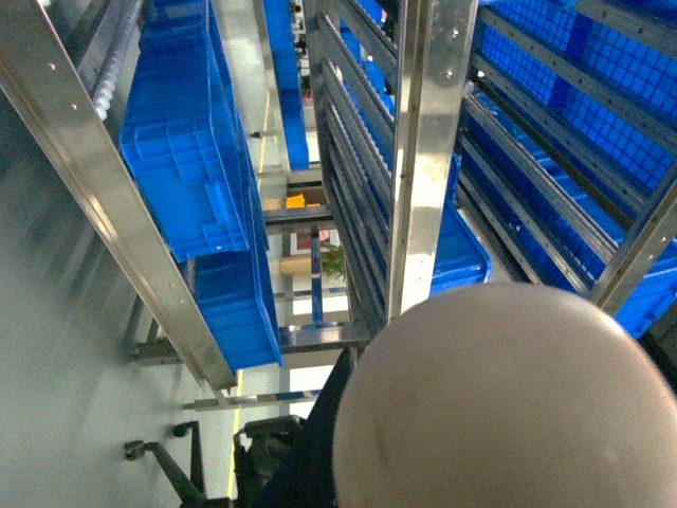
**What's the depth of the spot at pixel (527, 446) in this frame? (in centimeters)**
~8.2 cm

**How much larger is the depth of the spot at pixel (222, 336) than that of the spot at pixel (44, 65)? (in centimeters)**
~59.0 cm

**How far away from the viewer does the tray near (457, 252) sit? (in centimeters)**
~105.8 cm

